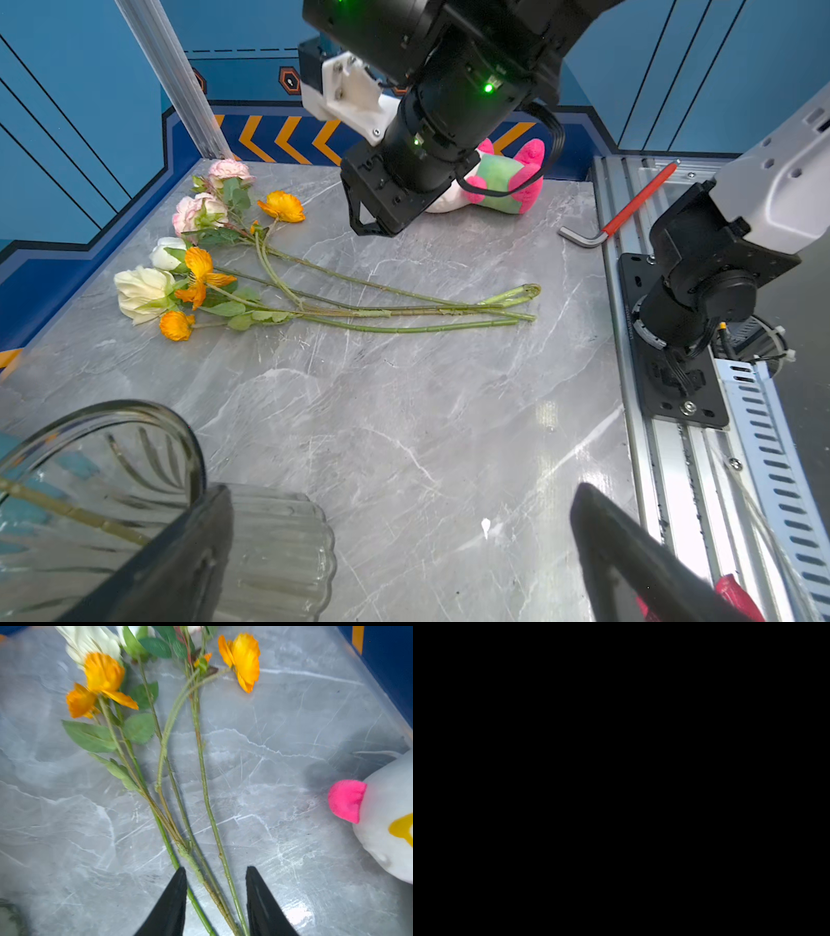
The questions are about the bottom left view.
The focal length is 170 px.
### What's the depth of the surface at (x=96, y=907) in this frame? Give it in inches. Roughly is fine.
8in.

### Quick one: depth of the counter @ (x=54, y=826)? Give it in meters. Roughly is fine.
0.24m.

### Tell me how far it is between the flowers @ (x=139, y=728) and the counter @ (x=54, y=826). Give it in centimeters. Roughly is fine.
16cm.

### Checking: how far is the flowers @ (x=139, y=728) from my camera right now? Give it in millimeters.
226mm.

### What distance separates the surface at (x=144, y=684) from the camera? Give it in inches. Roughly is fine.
9in.

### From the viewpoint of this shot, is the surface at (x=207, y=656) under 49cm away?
Yes.

